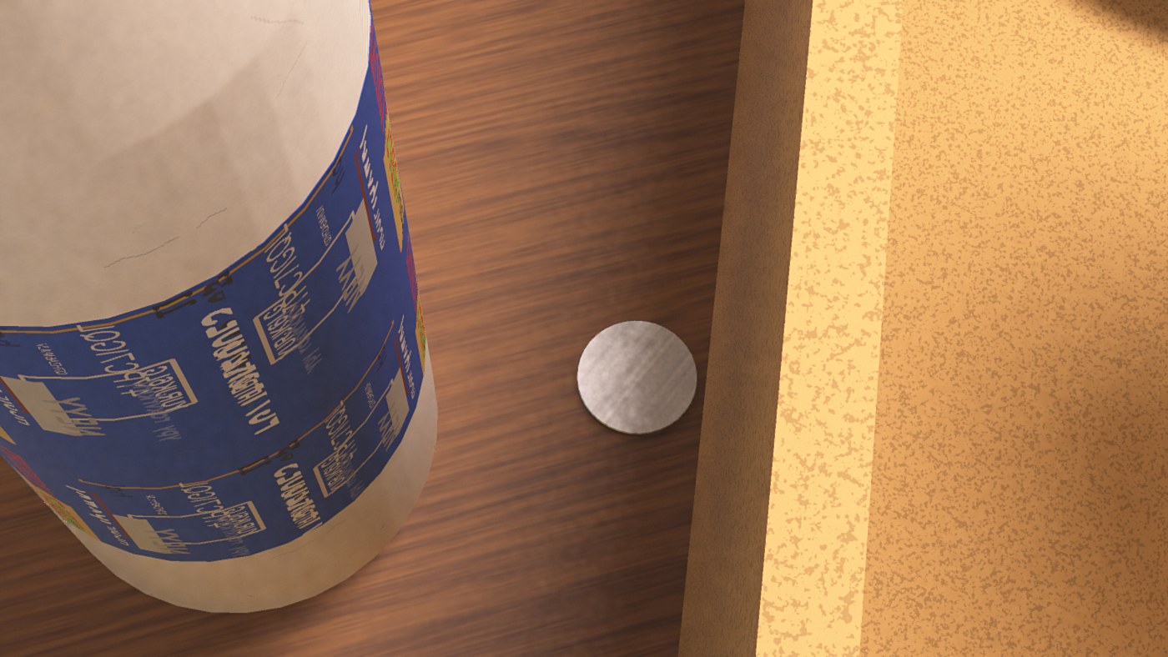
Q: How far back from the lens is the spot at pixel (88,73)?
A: 6.9 in
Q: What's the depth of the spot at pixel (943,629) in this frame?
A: 13.9 in
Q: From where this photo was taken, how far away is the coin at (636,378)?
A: 14.6 in
